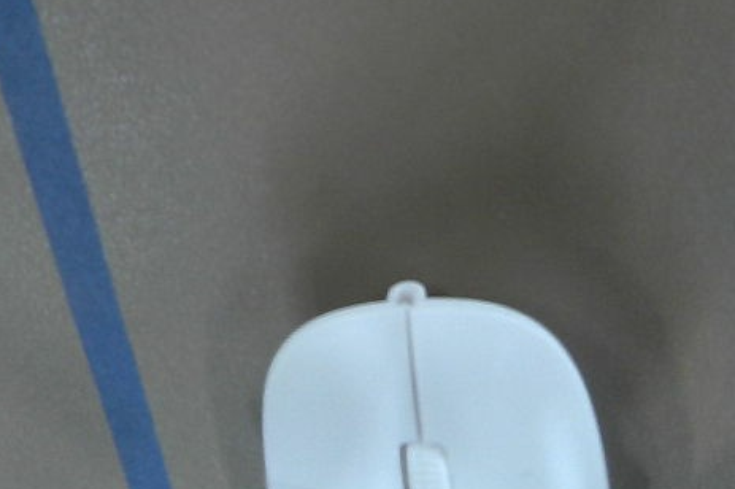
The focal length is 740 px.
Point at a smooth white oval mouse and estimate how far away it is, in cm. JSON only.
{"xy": [418, 408], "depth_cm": 12.4}
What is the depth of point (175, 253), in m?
0.136
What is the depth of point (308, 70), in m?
0.117
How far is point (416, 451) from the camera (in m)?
0.125
